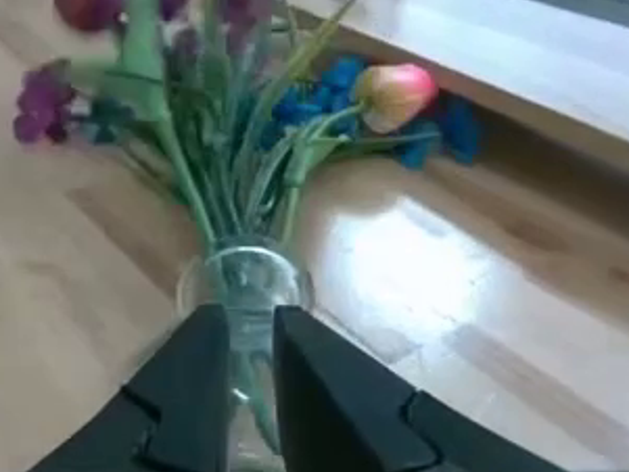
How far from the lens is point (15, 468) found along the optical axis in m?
0.17

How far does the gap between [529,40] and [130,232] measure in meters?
0.29

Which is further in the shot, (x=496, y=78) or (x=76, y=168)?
(x=496, y=78)

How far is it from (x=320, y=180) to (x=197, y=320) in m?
0.25

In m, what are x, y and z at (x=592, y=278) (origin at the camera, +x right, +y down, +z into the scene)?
(0.113, 0.017, 0.303)

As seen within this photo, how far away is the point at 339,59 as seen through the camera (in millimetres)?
419

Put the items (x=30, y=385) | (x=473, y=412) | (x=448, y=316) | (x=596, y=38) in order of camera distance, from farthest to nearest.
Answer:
1. (x=596, y=38)
2. (x=448, y=316)
3. (x=473, y=412)
4. (x=30, y=385)

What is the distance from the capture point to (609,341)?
0.877 ft

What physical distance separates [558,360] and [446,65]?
0.18 metres

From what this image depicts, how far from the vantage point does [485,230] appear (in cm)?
32.4

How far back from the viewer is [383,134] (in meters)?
0.37

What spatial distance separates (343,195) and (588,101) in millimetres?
128

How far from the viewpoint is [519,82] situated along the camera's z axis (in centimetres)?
36.5

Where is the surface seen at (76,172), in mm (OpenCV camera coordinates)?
(-114, -31, 310)

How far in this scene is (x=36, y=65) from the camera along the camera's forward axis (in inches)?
16.42

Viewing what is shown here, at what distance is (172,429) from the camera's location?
0.07 m

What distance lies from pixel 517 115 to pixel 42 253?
23.5 cm

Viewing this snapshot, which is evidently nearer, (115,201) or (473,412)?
(473,412)

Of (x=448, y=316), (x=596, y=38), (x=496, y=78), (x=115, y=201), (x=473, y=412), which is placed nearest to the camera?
(x=473, y=412)

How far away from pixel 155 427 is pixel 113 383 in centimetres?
14.9

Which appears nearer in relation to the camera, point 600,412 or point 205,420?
point 205,420

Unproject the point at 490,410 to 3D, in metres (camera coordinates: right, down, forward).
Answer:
(0.054, 0.055, 0.226)

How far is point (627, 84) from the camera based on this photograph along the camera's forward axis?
0.38m
